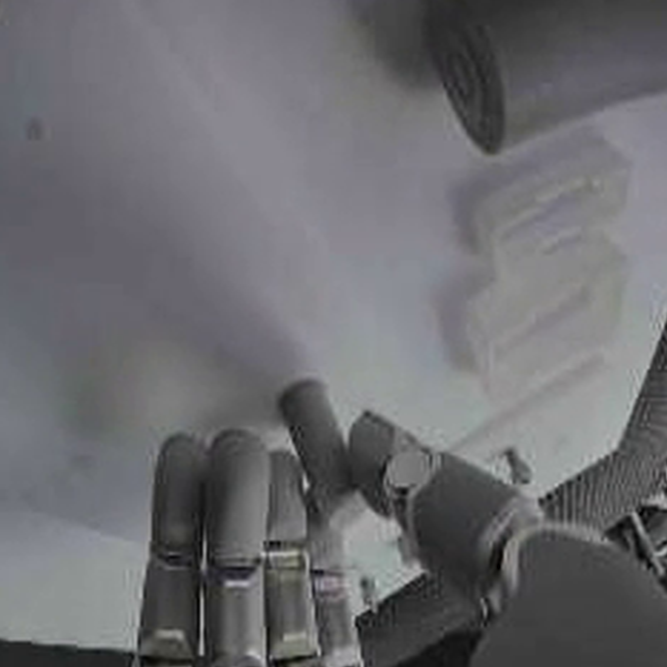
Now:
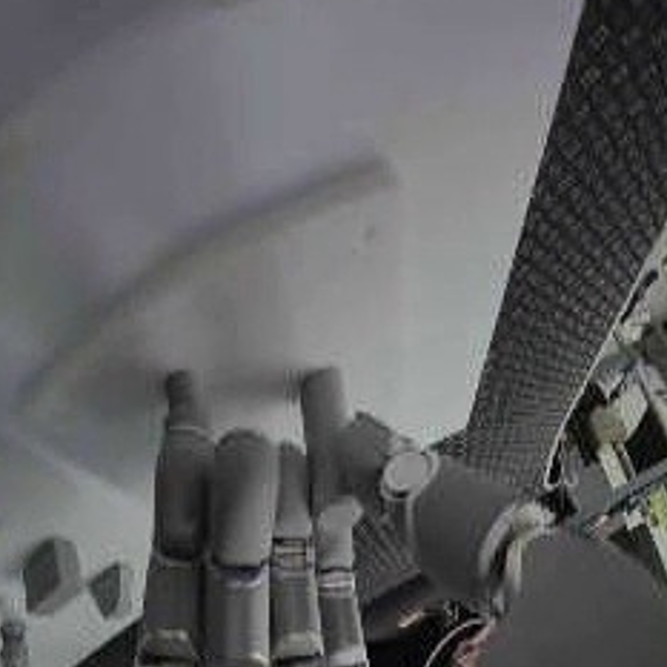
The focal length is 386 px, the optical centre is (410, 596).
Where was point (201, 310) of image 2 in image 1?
[528, 419]
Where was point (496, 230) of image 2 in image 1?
[643, 359]
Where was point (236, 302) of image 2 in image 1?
[540, 415]
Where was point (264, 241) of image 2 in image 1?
[557, 392]
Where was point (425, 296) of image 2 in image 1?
[609, 395]
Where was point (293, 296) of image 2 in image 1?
[560, 409]
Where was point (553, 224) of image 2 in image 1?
out of view
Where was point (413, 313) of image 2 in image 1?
[602, 403]
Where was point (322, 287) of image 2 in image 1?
[571, 403]
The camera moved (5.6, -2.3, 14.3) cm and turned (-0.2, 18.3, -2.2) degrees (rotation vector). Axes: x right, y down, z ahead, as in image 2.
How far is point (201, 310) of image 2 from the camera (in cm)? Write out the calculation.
Match in image 1: (528, 419)
Lens distortion: too large to triangulate
Depth by eye ~ 8.1 cm
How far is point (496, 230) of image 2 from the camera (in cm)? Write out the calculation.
Match in image 1: (643, 359)
Lens distortion: too large to triangulate
Depth by eye ~ 10.6 cm
